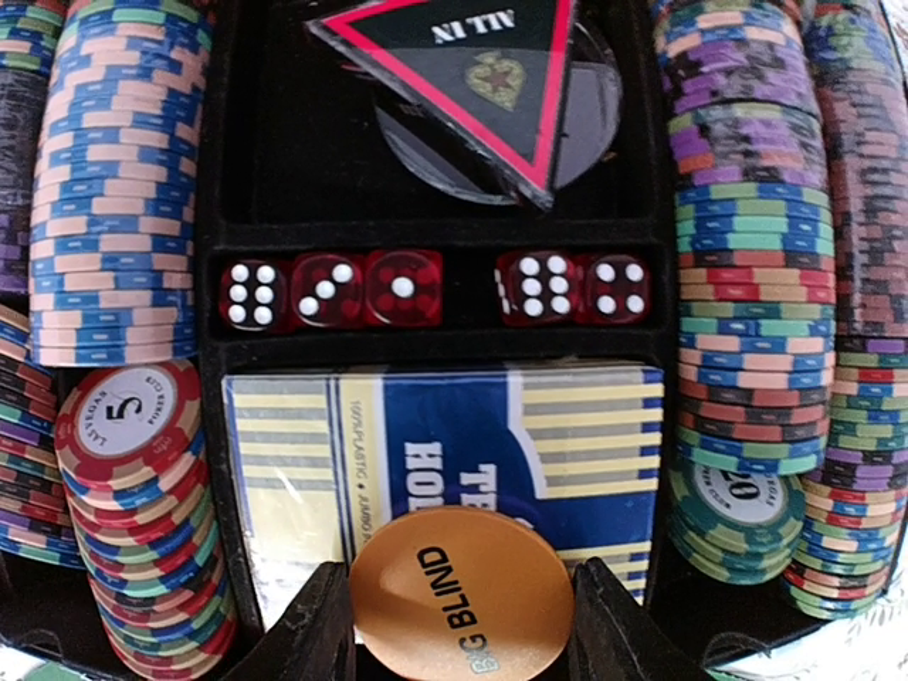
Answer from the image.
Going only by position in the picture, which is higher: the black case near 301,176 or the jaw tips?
The black case near 301,176.
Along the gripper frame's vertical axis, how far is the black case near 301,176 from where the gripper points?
Up: 76mm.
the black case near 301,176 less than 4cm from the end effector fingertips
No.
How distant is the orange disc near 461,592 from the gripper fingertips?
7mm.
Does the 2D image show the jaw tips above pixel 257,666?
Yes.
